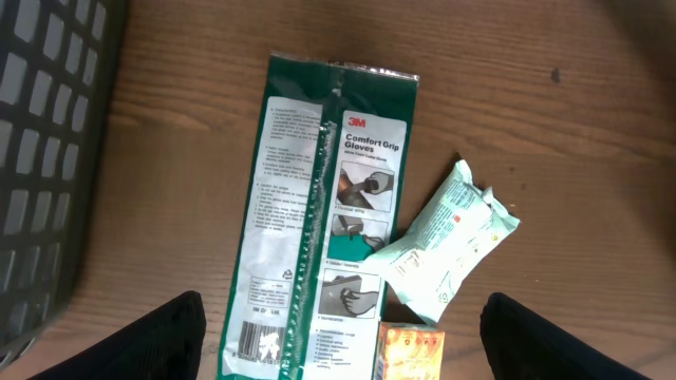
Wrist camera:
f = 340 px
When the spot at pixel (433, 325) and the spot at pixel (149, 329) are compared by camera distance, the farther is the spot at pixel (433, 325).
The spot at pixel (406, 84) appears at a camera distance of 31.8 centimetres.
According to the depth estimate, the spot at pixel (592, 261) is 33.1 centimetres from the camera.
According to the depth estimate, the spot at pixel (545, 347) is 6.5 centimetres from the camera.
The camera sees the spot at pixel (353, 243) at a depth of 29.5 centimetres.
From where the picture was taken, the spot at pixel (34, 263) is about 22.9 centimetres away.
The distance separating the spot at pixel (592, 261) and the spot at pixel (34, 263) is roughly 46.3 centimetres.
